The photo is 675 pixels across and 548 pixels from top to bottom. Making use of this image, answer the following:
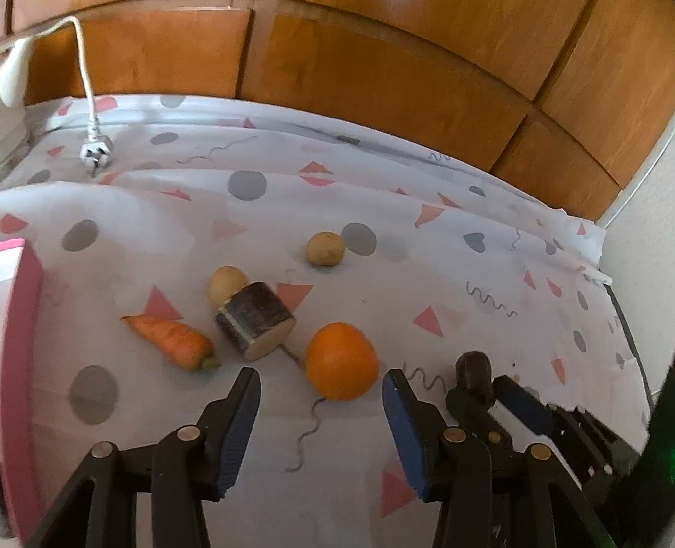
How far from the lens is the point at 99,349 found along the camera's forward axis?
119mm

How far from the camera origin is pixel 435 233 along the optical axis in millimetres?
278

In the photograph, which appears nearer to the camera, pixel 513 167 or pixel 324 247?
pixel 324 247

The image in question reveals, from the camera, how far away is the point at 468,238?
29.4cm

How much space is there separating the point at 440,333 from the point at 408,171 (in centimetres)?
20.3

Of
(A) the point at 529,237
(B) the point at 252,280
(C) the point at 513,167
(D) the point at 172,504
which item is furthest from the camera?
(C) the point at 513,167

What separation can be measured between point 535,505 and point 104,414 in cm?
17.0

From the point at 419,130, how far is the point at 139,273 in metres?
0.366

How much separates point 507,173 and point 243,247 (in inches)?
17.11

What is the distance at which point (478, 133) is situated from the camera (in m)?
0.368

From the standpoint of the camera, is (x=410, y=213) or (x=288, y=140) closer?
(x=410, y=213)

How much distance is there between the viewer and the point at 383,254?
0.796 feet

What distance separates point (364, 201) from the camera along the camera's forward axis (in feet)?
0.814

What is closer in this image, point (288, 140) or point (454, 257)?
point (454, 257)

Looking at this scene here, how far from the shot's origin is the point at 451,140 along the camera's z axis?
378 millimetres

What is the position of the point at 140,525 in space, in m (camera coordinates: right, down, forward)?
(-0.085, 0.109, 0.076)

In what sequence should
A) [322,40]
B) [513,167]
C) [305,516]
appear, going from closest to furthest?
[305,516] → [322,40] → [513,167]

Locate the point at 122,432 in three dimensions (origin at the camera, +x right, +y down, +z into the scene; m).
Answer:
(-0.100, 0.073, 0.100)

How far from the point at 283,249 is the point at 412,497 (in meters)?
0.180

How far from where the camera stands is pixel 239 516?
0.098 metres

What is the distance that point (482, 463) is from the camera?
0.060 metres

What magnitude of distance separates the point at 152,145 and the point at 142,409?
0.824 feet

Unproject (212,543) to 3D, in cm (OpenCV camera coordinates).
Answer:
(-5.3, 11.7, 8.4)
